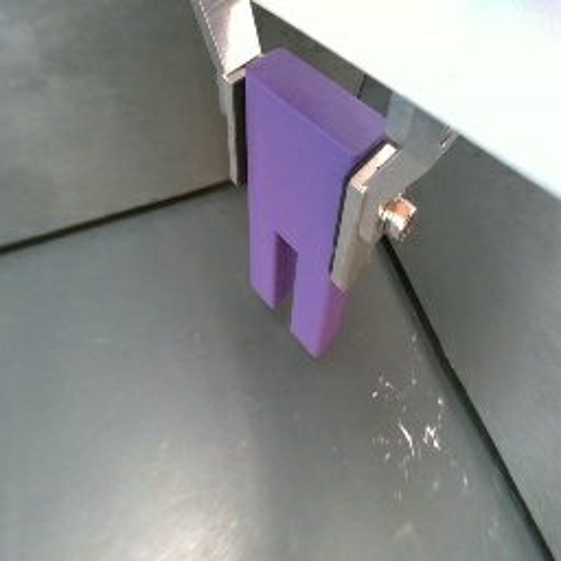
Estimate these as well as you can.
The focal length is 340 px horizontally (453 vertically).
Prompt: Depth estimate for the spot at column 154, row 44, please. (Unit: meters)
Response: ~0.233 meters

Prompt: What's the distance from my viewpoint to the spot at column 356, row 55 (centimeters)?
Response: ~7.6 centimeters

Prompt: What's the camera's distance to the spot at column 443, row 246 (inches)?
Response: ~8.8 inches

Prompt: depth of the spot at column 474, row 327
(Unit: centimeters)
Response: ~20.4 centimeters

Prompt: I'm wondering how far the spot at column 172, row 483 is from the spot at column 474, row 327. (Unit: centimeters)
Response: ~18.6 centimeters

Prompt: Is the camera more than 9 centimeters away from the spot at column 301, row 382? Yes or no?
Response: yes

